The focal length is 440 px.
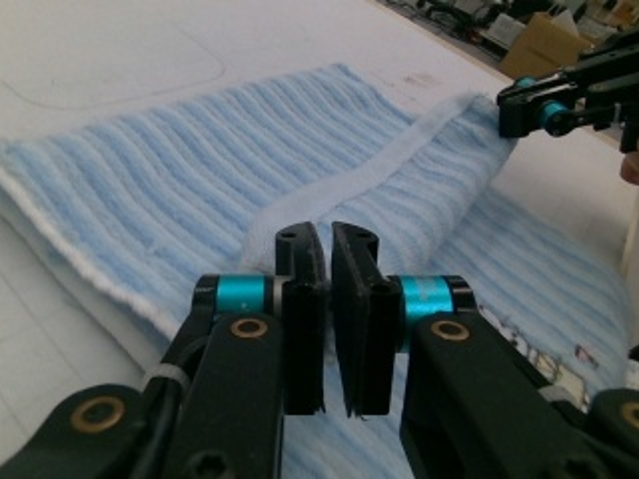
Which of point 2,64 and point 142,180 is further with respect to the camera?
point 2,64

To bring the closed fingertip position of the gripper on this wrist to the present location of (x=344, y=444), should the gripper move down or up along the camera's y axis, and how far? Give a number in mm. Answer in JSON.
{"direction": "down", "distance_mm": 57}

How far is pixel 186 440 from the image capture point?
4.8 centimetres

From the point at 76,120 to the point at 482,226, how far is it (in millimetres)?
237

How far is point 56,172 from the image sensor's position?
161 millimetres

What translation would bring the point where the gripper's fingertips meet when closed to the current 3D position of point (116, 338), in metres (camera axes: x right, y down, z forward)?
(-0.067, 0.026, 0.026)

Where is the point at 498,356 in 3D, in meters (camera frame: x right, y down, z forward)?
(0.026, 0.017, 0.067)

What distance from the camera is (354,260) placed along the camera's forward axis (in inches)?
3.57

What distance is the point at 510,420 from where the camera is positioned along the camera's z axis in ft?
0.179

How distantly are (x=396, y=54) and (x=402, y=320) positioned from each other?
16.84 inches

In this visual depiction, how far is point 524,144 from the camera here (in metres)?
0.401

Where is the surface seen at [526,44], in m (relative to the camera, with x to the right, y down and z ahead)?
(1.205, -1.143, 2.649)

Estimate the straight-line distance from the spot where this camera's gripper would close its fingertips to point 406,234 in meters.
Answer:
0.087

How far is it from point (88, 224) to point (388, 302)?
127 mm

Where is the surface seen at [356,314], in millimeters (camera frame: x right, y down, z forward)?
(7, 14, 82)

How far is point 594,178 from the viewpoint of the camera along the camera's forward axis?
0.404 m

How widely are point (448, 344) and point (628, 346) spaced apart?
231mm

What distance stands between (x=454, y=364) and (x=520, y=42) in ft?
10.135

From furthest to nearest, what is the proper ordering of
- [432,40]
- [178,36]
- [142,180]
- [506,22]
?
[506,22] → [432,40] → [178,36] → [142,180]

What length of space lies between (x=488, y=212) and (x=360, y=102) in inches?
4.49

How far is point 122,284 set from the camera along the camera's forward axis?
0.469ft

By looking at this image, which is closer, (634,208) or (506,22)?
(634,208)

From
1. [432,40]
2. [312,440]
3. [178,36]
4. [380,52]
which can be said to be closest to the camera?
[312,440]

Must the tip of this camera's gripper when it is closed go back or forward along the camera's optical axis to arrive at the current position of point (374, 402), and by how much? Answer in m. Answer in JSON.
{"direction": "back", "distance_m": 0.030}

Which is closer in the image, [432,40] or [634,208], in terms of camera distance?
[634,208]

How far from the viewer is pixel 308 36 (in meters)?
0.403

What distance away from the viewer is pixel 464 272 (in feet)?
0.782
